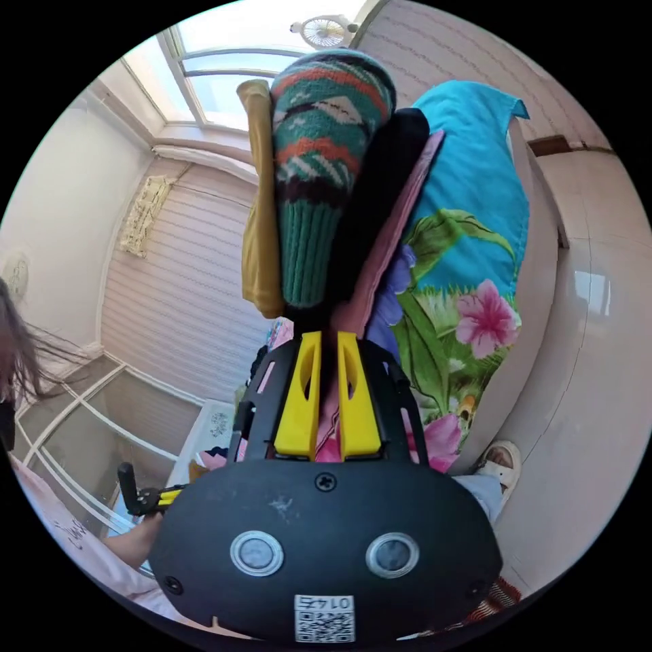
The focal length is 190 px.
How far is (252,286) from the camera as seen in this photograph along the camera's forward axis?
191 millimetres

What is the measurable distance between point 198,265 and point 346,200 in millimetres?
1733

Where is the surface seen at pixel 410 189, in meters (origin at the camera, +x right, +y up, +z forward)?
(0.079, 0.139, 0.143)

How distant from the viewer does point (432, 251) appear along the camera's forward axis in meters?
0.13

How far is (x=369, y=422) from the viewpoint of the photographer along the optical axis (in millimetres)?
67

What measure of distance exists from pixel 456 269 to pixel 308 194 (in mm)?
122

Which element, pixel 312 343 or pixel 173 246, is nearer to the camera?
pixel 312 343

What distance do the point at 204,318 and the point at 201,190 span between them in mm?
1135

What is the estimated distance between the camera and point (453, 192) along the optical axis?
4.72 inches

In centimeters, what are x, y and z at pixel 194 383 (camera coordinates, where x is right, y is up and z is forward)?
(-144.1, -51.9, 173.7)

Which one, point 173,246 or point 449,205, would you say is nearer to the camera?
point 449,205

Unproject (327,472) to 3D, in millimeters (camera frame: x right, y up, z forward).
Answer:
(0, -39, 46)

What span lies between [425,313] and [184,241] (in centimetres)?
186.1

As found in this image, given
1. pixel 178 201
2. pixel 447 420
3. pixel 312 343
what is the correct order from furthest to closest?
pixel 178 201
pixel 447 420
pixel 312 343

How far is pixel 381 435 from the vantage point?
0.204 feet

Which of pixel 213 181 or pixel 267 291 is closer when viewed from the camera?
pixel 267 291

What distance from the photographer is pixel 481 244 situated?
0.11 metres

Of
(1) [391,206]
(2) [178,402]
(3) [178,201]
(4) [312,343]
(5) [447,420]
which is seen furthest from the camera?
(2) [178,402]

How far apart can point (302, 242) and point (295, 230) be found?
0.036 feet

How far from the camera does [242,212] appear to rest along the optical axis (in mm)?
1314

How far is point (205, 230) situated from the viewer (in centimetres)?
126.8

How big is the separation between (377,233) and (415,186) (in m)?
0.06

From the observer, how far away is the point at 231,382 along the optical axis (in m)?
1.89
